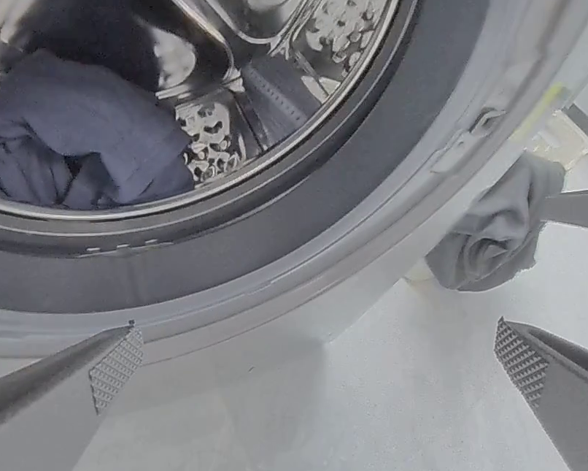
### Guess how far the point at (420, 393) is from the lens. [inches]
25.5 inches.

### what is distance of the point at (120, 154) to the camera
[inches]
10.9 inches.

### What's the z-distance of the point at (317, 301) from the camera in inches?
14.8 inches.

### Let me know the depth of the point at (202, 169). [inches]
13.1 inches.

### Checking: how far is the point at (302, 226) from my camera right now in inches?
10.5 inches.

